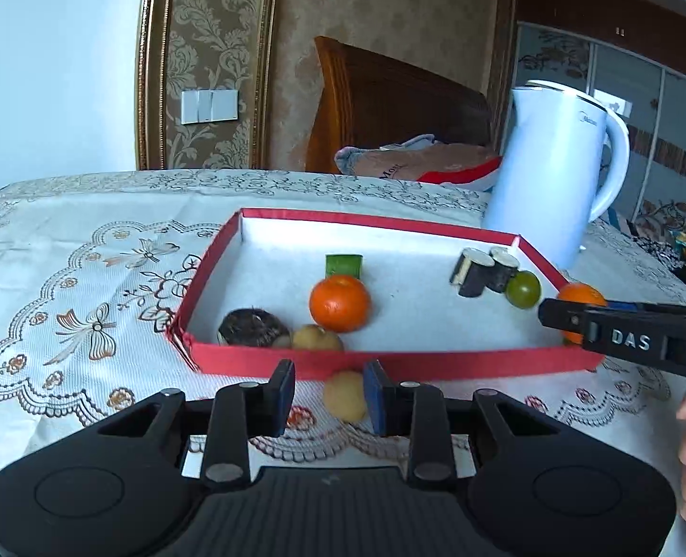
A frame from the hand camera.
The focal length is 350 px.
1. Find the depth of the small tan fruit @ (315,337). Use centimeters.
20.4 centimeters
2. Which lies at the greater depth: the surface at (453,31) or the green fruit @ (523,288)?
the surface at (453,31)
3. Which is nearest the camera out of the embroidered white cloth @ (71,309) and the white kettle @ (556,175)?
the embroidered white cloth
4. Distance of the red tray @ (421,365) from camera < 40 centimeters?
yep
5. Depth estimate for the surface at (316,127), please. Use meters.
1.188 meters
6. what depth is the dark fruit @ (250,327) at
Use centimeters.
20.7 centimeters
